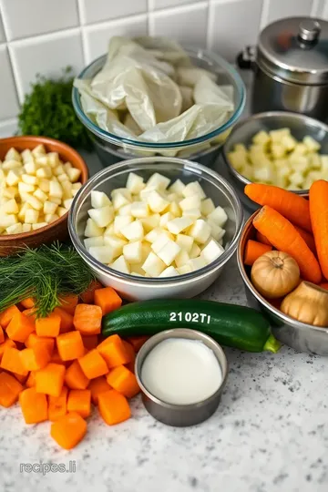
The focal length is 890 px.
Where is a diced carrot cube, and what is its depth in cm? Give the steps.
Location: (68, 430)
Edge pixels: (56, 442), (81, 417)
Span in the image = √((81 - 56)² + (442 - 417)²) = 35 px
Real span ≈ 3.4 cm
Distance = focal length · real span / span in the image = 890 · 3.4 / 35 = 86.5 cm
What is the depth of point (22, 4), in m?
1.02
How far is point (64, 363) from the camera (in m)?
0.91
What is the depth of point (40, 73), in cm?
109.9
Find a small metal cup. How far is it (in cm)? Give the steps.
Location: (180, 410)
Edge pixels: (180, 426), (181, 328)
Span in the image = √((181 - 180)² + (426 - 328)²) = 98 px
Real span ≈ 9.6 cm
Distance = focal length · real span / span in the image = 890 · 9.6 / 98 = 87.2 cm
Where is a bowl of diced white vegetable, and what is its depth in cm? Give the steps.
Location: (156, 226)
Edge pixels: (68, 226), (241, 226)
Span in the image = 241 - 68 = 173 px
Real span ≈ 19.3 cm
Distance = focal length · real span / span in the image = 890 · 19.3 / 173 = 99.3 cm
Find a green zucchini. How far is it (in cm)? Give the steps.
Location: (195, 319)
Edge pixels: (106, 315), (270, 332)
Span in the image = √((270 - 106)² + (332 - 315)²) = 165 px
Real span ≈ 17.0 cm
Distance = focal length · real span / span in the image = 890 · 17.0 / 165 = 91.7 cm
